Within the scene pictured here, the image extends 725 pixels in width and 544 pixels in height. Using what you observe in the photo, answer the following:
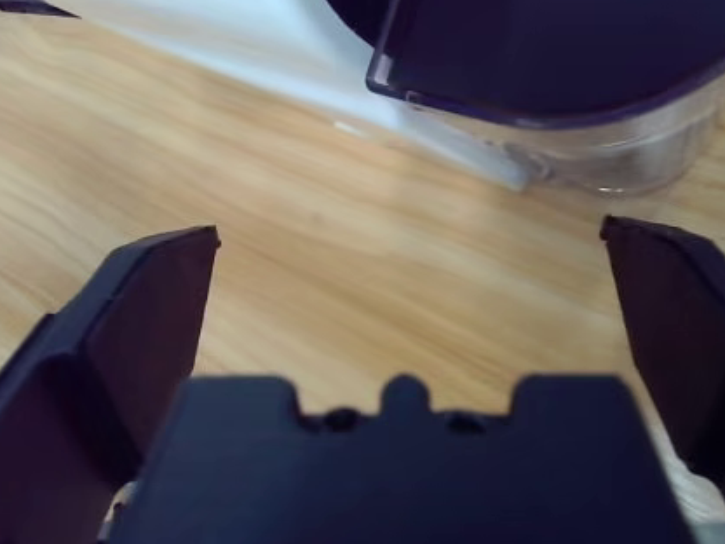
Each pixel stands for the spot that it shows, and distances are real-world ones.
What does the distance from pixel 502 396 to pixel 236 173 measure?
8.76 inches

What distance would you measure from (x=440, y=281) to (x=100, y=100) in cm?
32.2

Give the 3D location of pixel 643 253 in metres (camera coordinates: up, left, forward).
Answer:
(0.004, -0.056, 0.099)

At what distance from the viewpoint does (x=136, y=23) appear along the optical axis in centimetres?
15.8

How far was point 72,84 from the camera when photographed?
44.3 centimetres

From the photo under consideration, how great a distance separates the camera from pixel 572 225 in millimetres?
243

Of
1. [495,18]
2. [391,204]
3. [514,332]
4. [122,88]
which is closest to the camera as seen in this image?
[495,18]

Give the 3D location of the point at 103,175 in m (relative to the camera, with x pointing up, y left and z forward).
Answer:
(0.077, 0.204, 0.424)

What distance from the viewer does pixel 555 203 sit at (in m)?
0.25

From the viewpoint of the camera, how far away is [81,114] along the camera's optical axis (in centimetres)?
43.7

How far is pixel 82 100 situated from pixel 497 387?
398 mm

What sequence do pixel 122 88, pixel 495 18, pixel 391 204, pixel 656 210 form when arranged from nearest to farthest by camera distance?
pixel 495 18
pixel 656 210
pixel 391 204
pixel 122 88

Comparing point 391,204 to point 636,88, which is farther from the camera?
point 391,204

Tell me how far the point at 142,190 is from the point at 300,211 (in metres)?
0.15

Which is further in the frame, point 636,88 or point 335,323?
point 335,323

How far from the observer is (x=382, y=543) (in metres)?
0.04

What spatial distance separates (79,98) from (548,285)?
40.2 cm

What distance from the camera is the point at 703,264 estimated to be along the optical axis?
0.08 meters

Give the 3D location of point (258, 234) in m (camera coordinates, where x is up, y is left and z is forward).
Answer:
(0.025, 0.067, 0.343)

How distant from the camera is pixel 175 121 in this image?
1.253 ft

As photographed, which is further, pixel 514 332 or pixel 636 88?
pixel 514 332

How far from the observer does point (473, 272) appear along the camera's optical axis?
0.883ft

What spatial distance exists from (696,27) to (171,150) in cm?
36.4
